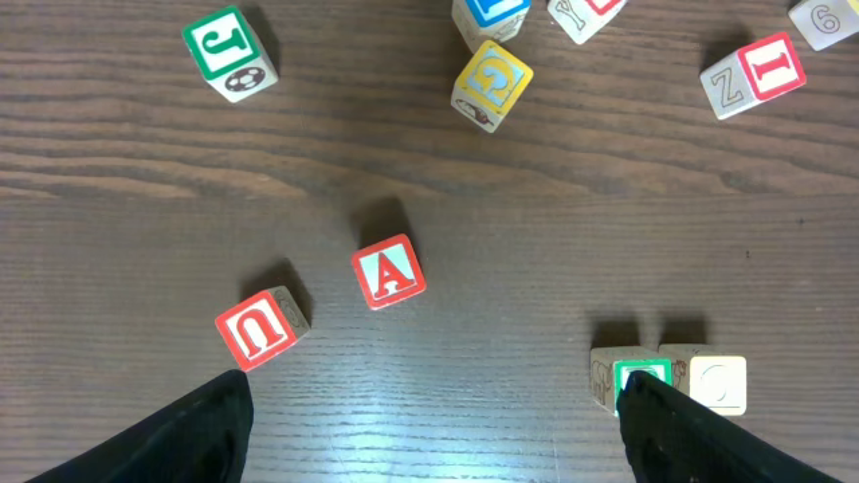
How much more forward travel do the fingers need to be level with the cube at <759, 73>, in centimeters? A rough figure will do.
17 centimeters
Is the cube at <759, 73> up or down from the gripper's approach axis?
up
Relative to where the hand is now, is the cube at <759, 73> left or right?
right
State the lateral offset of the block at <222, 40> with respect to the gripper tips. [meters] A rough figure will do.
0.10 meters to the left
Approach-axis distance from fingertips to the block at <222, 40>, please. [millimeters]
164 millimeters
